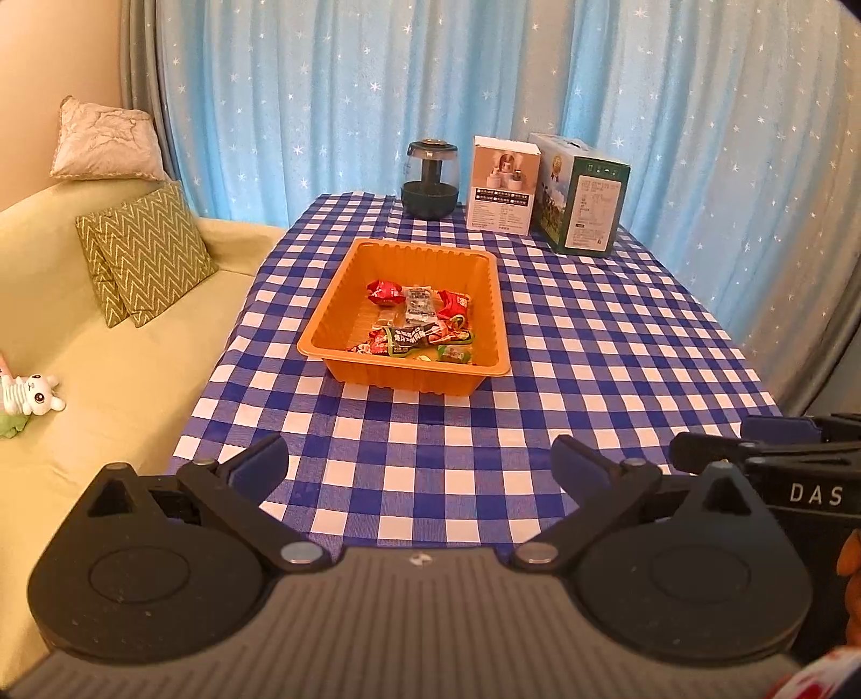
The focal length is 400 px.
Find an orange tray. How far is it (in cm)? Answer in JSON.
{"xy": [330, 301], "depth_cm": 46.0}
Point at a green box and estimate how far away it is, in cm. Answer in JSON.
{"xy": [584, 202], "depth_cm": 68.2}
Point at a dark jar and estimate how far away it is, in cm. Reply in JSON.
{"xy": [429, 180], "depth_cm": 80.2}
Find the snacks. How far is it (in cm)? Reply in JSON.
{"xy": [417, 326], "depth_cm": 51.9}
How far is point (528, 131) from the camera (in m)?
0.855
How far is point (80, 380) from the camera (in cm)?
80.1
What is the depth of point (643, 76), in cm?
70.7
